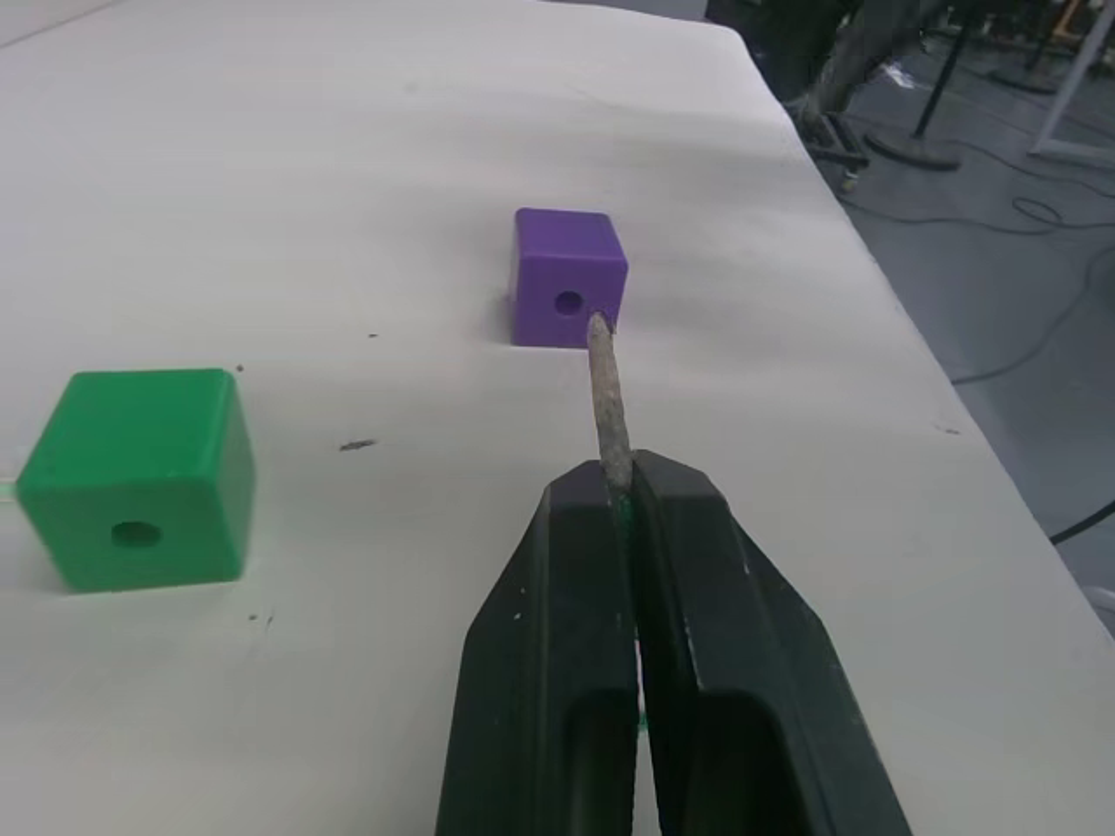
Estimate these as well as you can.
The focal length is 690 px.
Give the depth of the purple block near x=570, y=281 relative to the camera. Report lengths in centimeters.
It's about 18.1 centimeters away.
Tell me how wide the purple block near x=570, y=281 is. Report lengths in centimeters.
About 2.9 centimeters, judging by the image.
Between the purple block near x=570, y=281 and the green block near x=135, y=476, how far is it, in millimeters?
111 millimeters or so.
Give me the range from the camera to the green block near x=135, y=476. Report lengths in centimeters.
Estimated at 10.7 centimeters.
